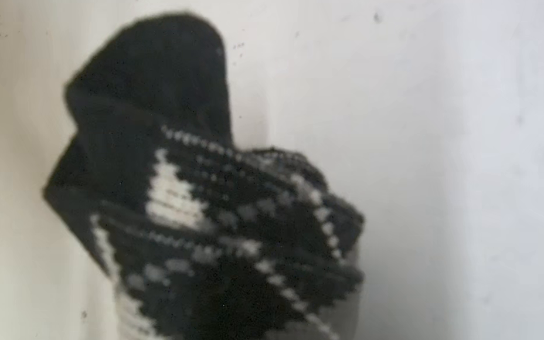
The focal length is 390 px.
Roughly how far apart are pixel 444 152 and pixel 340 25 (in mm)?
43

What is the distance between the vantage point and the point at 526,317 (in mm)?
78

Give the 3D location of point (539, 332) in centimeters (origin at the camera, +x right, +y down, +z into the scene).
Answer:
(5.2, 3.0, 7.7)

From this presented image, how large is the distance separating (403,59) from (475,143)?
2.6 centimetres

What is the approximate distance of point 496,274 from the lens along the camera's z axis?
8.3cm

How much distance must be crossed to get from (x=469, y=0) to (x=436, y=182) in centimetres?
3.8

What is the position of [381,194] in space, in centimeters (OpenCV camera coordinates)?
(2.6, 0.6, 9.9)

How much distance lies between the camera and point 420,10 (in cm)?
10.3

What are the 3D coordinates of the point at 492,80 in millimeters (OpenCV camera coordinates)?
(46, -17, 92)

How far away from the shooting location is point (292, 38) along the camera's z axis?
0.401ft

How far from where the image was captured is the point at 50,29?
0.683ft

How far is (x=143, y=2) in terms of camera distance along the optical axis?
165 millimetres

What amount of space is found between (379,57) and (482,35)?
2.2 cm

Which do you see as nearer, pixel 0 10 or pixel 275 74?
pixel 275 74

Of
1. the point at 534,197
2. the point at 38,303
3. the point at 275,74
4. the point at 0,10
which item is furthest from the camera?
the point at 0,10

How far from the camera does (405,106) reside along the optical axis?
100mm

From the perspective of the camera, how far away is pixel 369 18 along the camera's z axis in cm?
11.0

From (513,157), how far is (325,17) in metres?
0.059

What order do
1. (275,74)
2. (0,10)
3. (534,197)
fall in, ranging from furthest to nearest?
(0,10), (275,74), (534,197)

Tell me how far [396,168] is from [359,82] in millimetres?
24

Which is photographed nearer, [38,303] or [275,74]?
[275,74]

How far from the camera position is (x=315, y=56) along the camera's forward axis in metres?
0.117

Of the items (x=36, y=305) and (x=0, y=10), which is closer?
(x=36, y=305)
